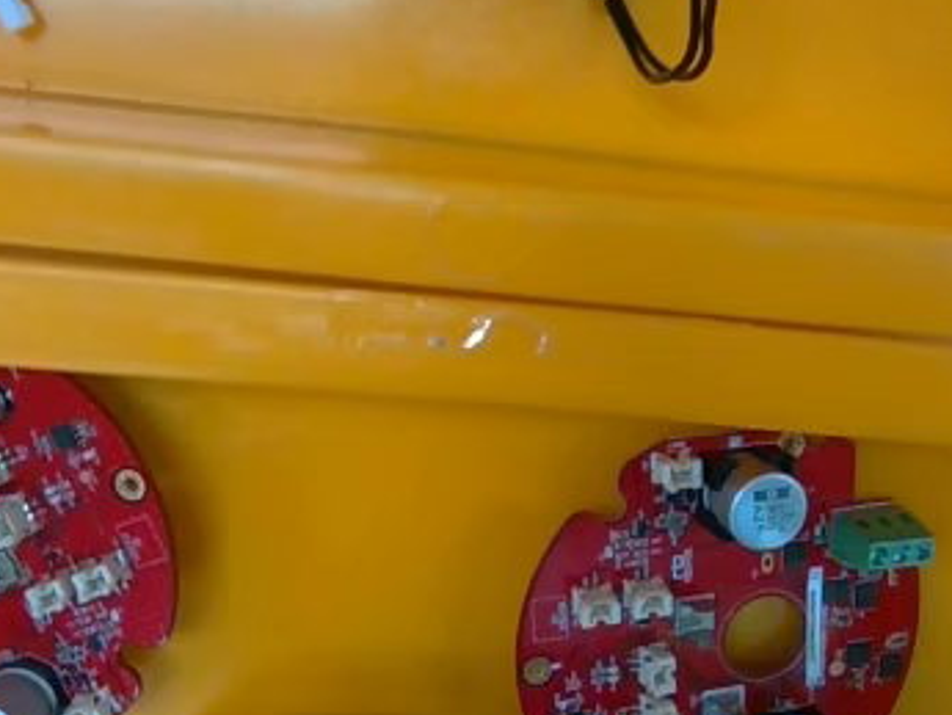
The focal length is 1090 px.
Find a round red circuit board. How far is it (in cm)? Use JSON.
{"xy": [586, 708], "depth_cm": 22.7}
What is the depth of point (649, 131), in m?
0.208
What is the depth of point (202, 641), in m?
0.232
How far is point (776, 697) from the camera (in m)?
0.237
